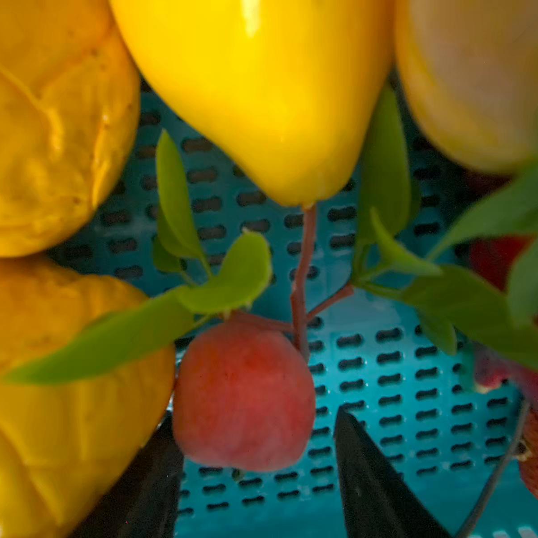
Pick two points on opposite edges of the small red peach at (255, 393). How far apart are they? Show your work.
True span: about 3.7 cm
Edges: (175, 384), (315, 401)
Span in the image = sqrt((315 - 175)^2 + (401 - 384)^2) = 141 px
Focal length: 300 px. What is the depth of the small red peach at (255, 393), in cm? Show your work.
Depth = focal length * true span / span in the image = 300 * 3.7 / 141 = 7.9 cm
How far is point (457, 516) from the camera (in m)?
0.126
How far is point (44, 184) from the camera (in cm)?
5.9
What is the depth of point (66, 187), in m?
0.063
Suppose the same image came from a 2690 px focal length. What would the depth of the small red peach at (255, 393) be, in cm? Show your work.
Depth = focal length * true span / span in the image = 2690 * 3.7 / 141 = 70.6 cm
